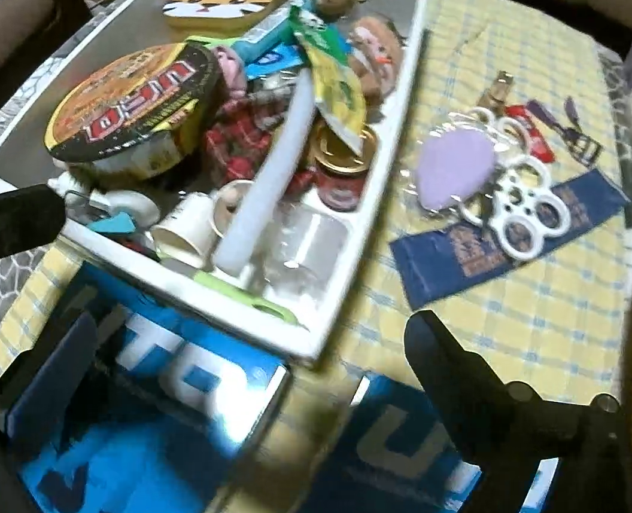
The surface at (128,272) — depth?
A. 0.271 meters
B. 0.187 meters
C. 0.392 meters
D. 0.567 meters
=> B
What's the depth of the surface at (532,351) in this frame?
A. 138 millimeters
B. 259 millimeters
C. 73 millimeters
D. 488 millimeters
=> B
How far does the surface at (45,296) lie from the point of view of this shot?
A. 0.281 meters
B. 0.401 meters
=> A
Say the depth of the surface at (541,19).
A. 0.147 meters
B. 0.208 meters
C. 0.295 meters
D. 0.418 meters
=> D
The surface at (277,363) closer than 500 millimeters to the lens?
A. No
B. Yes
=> B
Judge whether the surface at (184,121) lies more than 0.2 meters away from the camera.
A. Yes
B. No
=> A
